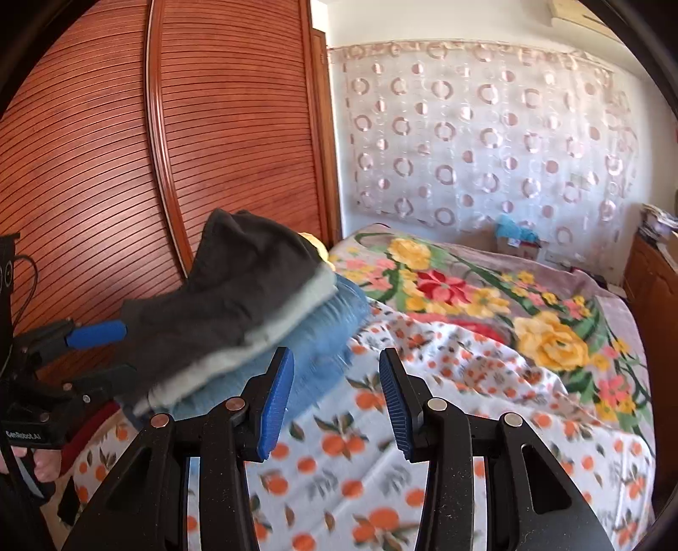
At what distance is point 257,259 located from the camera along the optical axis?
250mm

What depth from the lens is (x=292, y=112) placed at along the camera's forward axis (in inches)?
34.79

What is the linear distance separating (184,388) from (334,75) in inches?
91.87

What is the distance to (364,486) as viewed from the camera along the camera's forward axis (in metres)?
0.202

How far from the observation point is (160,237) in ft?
2.164

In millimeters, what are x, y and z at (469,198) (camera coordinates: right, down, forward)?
(916, -621, 1578)

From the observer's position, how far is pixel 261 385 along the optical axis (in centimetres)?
9.2

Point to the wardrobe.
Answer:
[126,147]

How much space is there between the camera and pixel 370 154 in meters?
1.841

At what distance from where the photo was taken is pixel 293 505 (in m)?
0.188

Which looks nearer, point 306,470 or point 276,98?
point 306,470

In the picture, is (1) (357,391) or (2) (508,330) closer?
(1) (357,391)

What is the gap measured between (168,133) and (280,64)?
1.778ft

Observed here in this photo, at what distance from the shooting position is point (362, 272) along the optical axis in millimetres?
968

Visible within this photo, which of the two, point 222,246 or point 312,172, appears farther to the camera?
point 312,172

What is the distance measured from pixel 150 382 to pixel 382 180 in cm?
201.6

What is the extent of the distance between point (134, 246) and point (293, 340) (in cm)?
66.6

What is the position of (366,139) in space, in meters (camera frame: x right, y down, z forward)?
(0.234, -1.146, 1.797)
